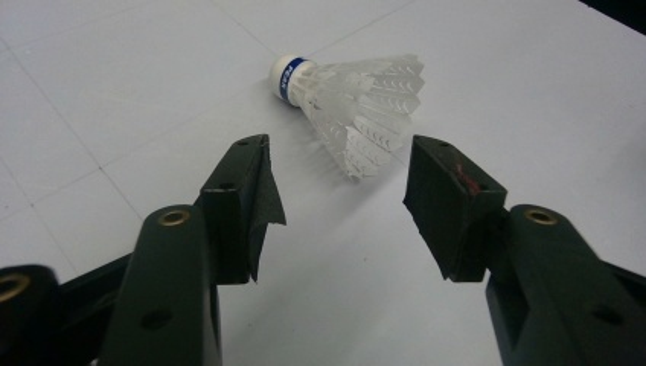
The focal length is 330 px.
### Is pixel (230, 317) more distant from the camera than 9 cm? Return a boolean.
True

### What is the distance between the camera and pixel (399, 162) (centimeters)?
About 18.4 cm

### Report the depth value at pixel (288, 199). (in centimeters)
About 16.3 cm

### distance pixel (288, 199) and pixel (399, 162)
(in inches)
About 2.6 in

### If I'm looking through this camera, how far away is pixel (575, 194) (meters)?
About 0.189 m

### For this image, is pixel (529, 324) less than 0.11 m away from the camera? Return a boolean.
True

